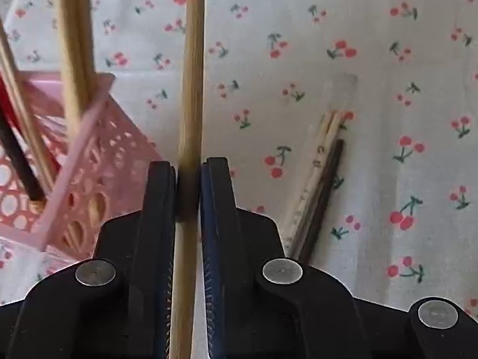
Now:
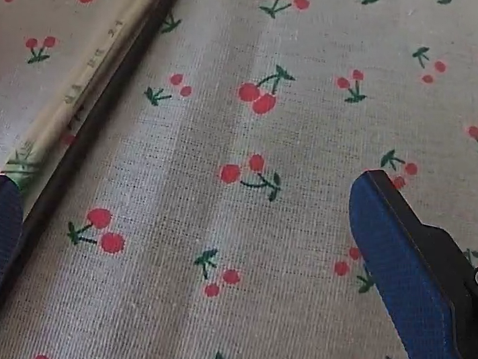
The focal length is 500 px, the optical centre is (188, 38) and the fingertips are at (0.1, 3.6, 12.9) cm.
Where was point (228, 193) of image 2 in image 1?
[393, 283]
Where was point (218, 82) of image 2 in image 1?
[376, 216]
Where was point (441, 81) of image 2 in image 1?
out of view
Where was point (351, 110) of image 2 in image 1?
[461, 214]
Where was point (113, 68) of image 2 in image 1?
[308, 221]
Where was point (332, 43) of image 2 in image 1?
[443, 171]
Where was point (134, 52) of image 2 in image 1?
[319, 208]
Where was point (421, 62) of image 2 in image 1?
out of view
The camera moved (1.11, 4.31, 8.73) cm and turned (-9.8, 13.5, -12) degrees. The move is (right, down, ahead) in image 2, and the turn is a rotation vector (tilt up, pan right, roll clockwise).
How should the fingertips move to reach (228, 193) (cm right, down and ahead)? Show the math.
Match in image 1: (393, 283)
Lens distortion: too large to triangulate
Estimated depth ≈ 13.5 cm
Right of the camera = (x - centre x) * depth / focal length = (228 - 188) * 13.5 / 500 = 1.1 cm
Down from the camera = (y - centre y) * depth / focal length = (193 - 38) * 13.5 / 500 = 4.2 cm
Offset = (right, down, depth) - fingertips = (1.1, 4.2, 13.5) - (0.1, 3.6, 12.9) = (1.0, 0.6, 0.6) cm
Between the fingers? yes
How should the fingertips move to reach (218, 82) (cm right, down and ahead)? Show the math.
Match in image 1: (376, 216)
Lens distortion: too large to triangulate
Estimated depth ≈ 15.4 cm
Right of the camera = (x - centre x) * depth / focal length = (218 - 188) * 15.4 / 500 = 0.9 cm
Down from the camera = (y - centre y) * depth / focal length = (82 - 38) * 15.4 / 500 = 1.4 cm
Offset = (right, down, depth) - fingertips = (0.9, 1.4, 15.4) - (0.1, 3.6, 12.9) = (0.8, -2.2, 2.5) cm
Between the fingers? no
